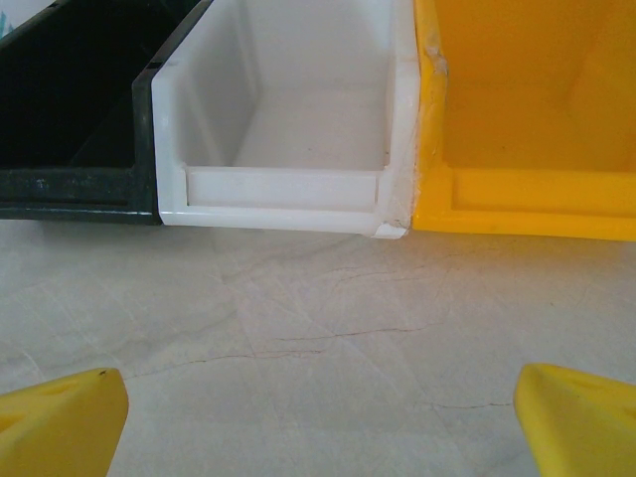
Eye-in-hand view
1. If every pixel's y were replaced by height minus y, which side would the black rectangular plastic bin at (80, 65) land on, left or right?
Left.
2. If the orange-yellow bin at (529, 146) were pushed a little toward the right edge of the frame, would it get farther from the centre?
Yes.
